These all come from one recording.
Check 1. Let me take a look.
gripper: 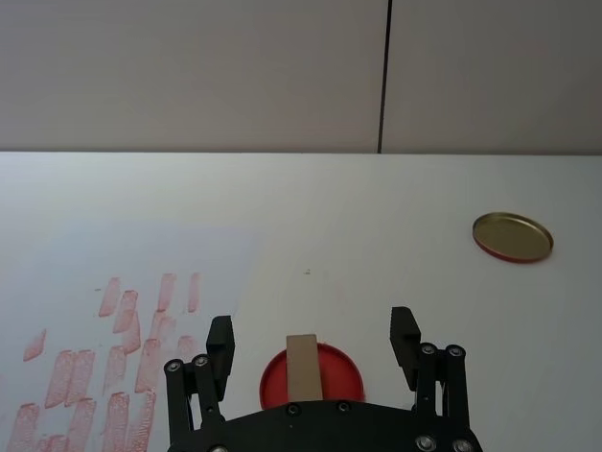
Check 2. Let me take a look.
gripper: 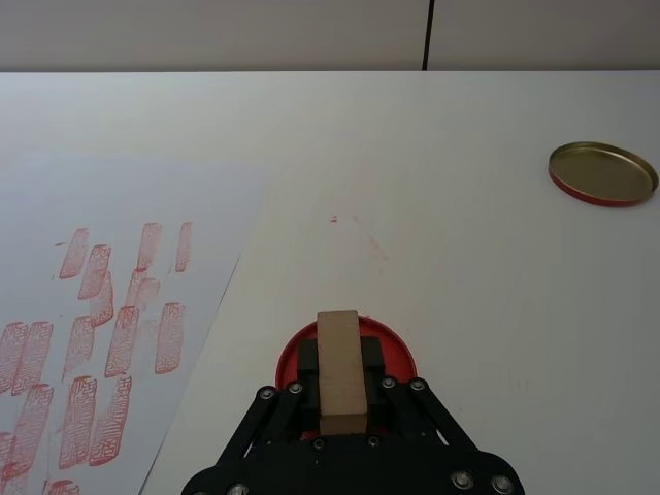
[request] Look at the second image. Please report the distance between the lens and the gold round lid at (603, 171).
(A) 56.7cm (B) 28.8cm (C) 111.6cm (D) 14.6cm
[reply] (B)
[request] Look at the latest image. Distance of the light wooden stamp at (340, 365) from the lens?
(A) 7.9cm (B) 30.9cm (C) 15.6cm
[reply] (C)
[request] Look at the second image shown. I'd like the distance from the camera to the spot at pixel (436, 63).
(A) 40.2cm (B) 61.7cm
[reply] (A)
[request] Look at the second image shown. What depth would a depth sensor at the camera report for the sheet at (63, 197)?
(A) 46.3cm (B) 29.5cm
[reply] (B)
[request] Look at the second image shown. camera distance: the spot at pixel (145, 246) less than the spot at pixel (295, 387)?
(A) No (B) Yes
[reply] (A)
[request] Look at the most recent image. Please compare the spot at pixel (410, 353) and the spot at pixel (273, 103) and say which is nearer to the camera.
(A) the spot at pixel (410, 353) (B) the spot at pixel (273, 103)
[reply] (A)
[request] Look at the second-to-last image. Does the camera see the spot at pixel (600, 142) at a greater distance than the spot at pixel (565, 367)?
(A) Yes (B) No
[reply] (A)
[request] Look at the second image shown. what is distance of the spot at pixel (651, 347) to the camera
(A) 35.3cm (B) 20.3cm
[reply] (B)
